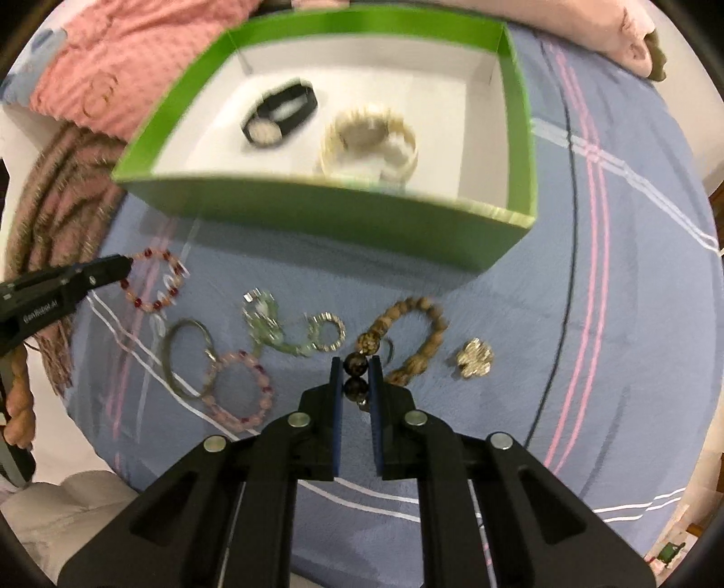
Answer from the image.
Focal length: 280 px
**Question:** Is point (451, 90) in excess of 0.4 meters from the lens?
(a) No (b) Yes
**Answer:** (a) No

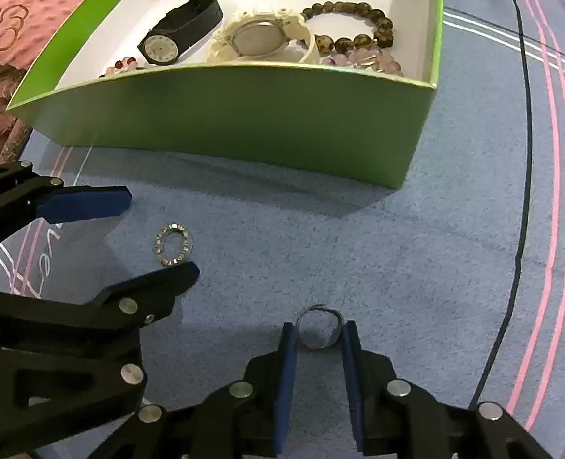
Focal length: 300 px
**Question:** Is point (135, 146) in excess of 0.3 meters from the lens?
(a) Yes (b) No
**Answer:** (b) No

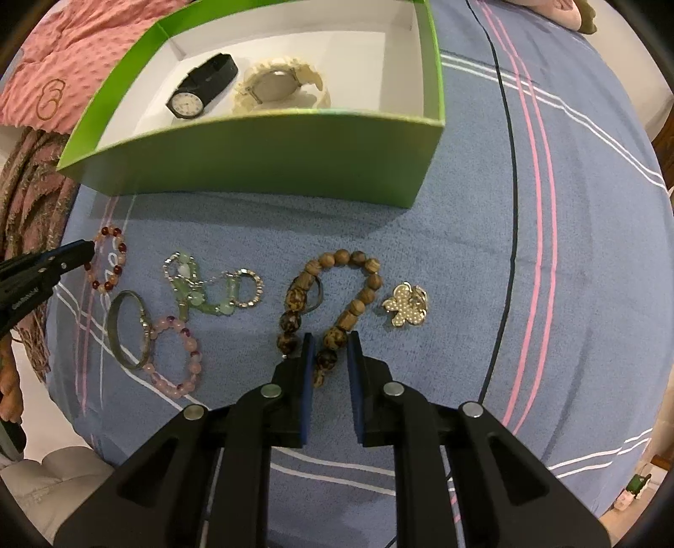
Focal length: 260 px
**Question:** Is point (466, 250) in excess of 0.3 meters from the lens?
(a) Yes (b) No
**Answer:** (b) No

